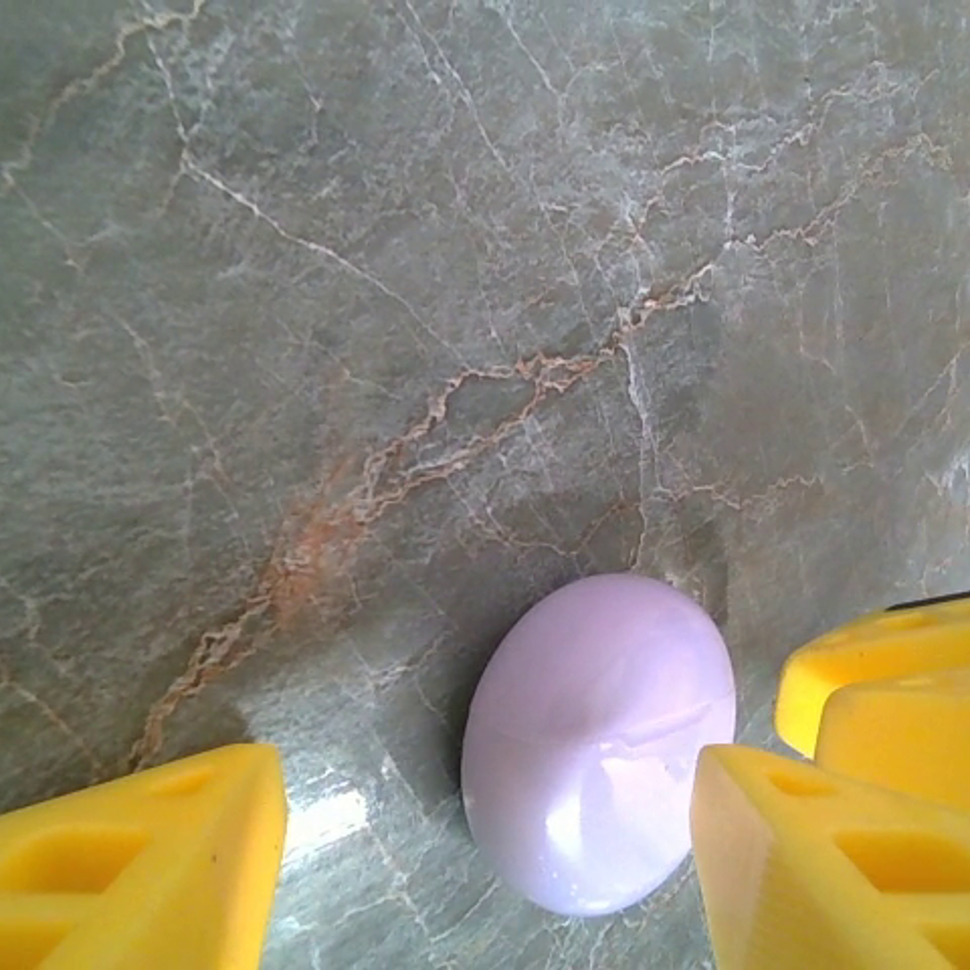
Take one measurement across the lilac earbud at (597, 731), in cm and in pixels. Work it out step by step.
Real size ≈ 4.8 cm
Edge pixels: (532, 901), (656, 580)
Size in pixels = sqrt((656 - 532)^2 + (901 - 580)^2) = 344 px
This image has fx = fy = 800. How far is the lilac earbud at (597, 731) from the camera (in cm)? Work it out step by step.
Distance = focal length * real size / size in pixels = 800 * 4.8 / 344 = 11.2 cm
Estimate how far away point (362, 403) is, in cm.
9.7
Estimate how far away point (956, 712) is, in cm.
10.4
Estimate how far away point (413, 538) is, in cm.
10.5
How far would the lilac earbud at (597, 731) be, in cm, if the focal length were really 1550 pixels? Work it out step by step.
Distance = focal length * real size / size in pixels = 1550 * 4.8 / 344 = 21.6 cm
